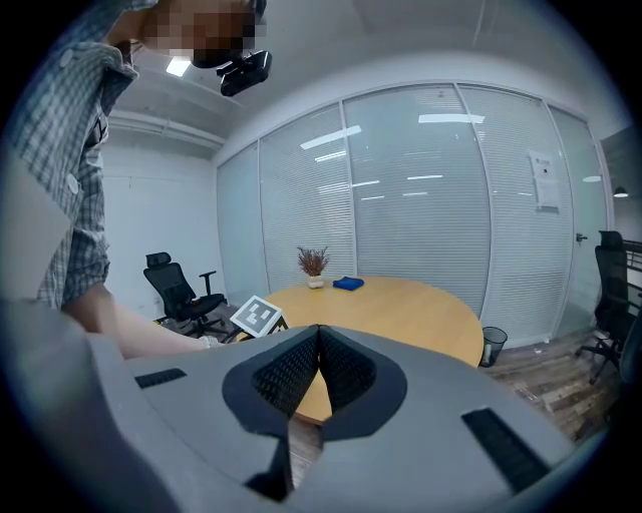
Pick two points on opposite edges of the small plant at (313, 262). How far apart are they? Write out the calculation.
Actual size ≈ 15.5 cm
Edge pixels: (313, 249), (313, 276)
Apparent size = 276 - 249 = 27 px
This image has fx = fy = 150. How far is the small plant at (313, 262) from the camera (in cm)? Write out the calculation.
Depth = focal length · actual size / apparent size = 150 · 15.5 / 27 = 86.1 cm
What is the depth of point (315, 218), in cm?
134.7
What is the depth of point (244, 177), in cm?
170.7
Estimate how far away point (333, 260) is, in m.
1.328
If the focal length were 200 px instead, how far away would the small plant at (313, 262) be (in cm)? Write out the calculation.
Depth = focal length · actual size / apparent size = 200 · 15.5 / 27 = 114.8 cm
